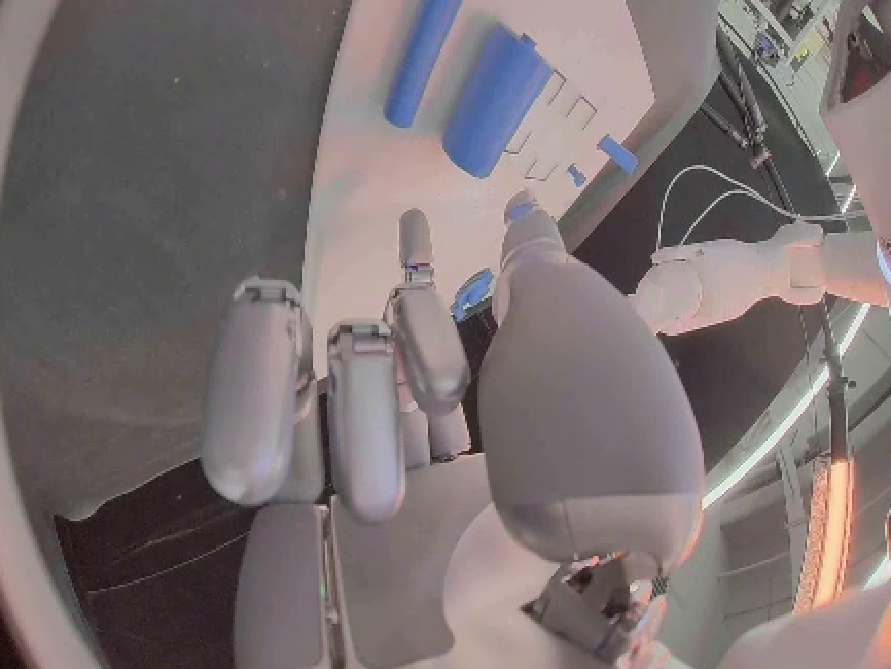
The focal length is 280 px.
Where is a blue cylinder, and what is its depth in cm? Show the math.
Position in the image: (509, 75)
Opposite edges: (454, 161), (528, 40)
Apparent size = √((528 - 454)² + (161 - 40)²) = 142 px
True size ≈ 6.0 cm
Depth = focal length × true size / apparent size = 280 × 6.0 / 142 = 11.8 cm
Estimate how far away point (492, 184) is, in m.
0.225
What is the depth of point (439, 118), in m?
0.139
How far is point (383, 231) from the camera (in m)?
0.184
